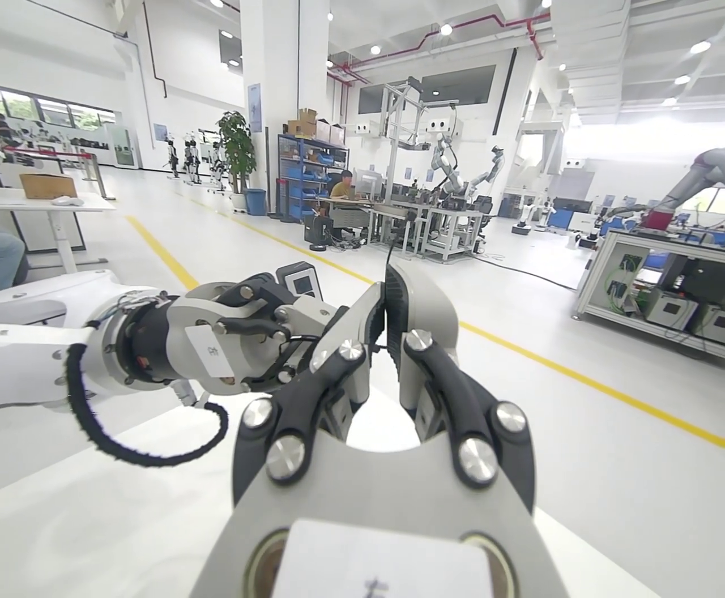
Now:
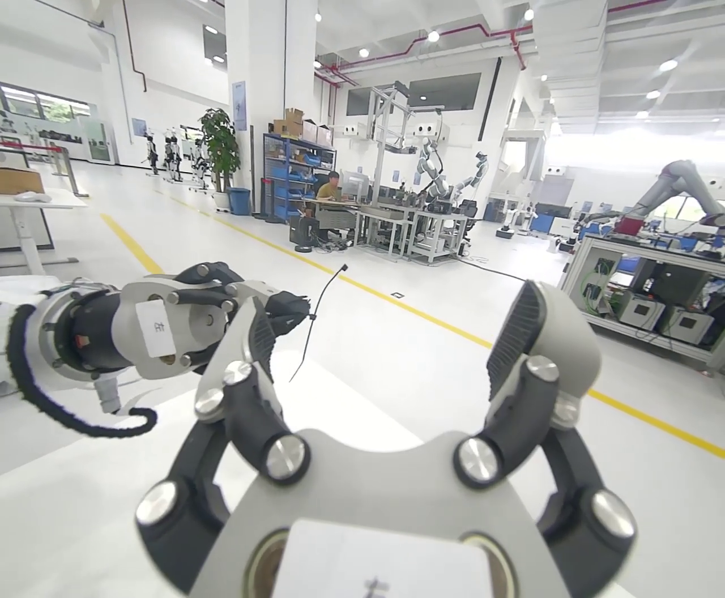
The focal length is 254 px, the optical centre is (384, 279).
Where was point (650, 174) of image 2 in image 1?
[680, 165]
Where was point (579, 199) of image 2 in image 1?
[600, 192]
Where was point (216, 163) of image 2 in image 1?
[233, 165]
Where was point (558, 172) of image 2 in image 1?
[577, 165]
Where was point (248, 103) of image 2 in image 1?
[263, 105]
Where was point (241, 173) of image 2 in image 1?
[256, 174]
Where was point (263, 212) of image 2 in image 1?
[278, 212]
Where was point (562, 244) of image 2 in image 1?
[582, 240]
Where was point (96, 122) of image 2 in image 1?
[120, 128]
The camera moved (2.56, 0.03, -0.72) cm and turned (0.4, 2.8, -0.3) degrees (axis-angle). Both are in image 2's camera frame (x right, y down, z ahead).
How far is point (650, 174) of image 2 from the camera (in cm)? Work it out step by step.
Same point in image 1: (680, 165)
Lens distortion: small
With the camera's turn undone = (680, 165) rotated by (-0.4, -2.8, 0.3) degrees = (652, 174)
Parallax in x = 652 - 650 = 2 px, too small to triangulate
Estimated depth ≈ 542.0 cm
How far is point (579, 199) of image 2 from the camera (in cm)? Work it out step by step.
Same point in image 1: (600, 192)
Lens distortion: small
With the camera's turn undone = (600, 192) rotated by (-0.4, -2.8, 0.3) degrees = (579, 198)
Parallax in y = 198 - 199 = -1 px, too small to triangulate
Estimated depth ≈ 612.9 cm
